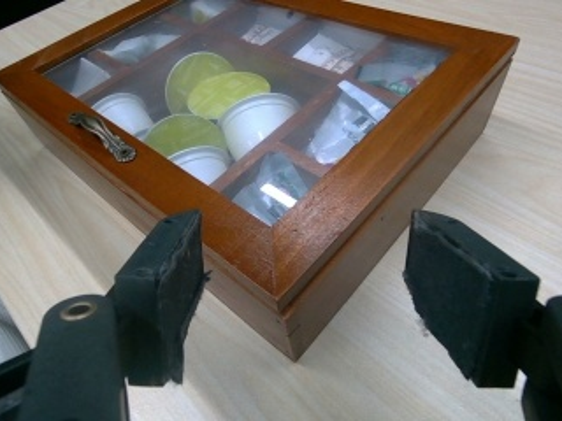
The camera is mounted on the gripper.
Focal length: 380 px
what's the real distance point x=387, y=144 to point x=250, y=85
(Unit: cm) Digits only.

10.3

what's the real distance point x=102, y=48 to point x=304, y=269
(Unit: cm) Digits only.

23.4

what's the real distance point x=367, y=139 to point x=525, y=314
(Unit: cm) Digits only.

11.2

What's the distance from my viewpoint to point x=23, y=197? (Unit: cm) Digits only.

26.0

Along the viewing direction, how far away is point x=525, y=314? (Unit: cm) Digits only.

6.8

